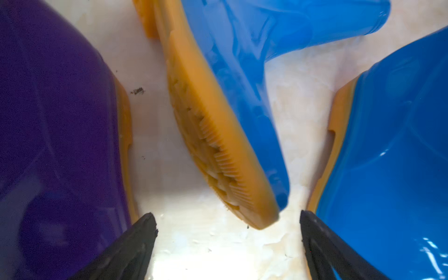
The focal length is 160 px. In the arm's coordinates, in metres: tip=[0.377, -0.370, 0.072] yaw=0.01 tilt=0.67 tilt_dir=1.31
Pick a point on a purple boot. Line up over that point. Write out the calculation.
Purple boot: at (56, 136)
Where the gripper would land: (213, 203)
Error right in the image ~ -0.085 m
Error up in the image ~ 0.046 m
Image right, in the arm's axes = (cos(yaw), sin(yaw)) = (cos(0.01), sin(0.01)) = (1.000, 0.010)
Image up, in the arm's axes = (-sin(yaw), cos(yaw)) = (-0.010, 1.000)
Move = error right * image right + error up * image up = -0.085 * (1.000, 0.010) + 0.046 * (-0.010, 1.000) = (-0.085, 0.045) m
New position = tip + move = (0.377, -0.370) + (-0.085, 0.045) = (0.292, -0.325) m
Distance to move = sqrt((-0.085)**2 + 0.045**2) = 0.096 m
Already lined up (within 0.02 m)? 0.096 >= 0.02, so no
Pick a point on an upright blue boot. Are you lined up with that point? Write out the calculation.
Upright blue boot: at (393, 155)
Where the gripper would land: (213, 203)
Error right in the image ~ 0.139 m
Error up in the image ~ 0.041 m
Image right, in the arm's axes = (cos(yaw), sin(yaw)) = (cos(0.01), sin(0.01)) = (1.000, 0.010)
Image up, in the arm's axes = (-sin(yaw), cos(yaw)) = (-0.010, 1.000)
Move = error right * image right + error up * image up = 0.139 * (1.000, 0.010) + 0.041 * (-0.010, 1.000) = (0.139, 0.042) m
New position = tip + move = (0.377, -0.370) + (0.139, 0.042) = (0.516, -0.328) m
Distance to move = sqrt(0.139**2 + 0.042**2) = 0.145 m
Lined up (within 0.02 m)? 0.145 >= 0.02, so no
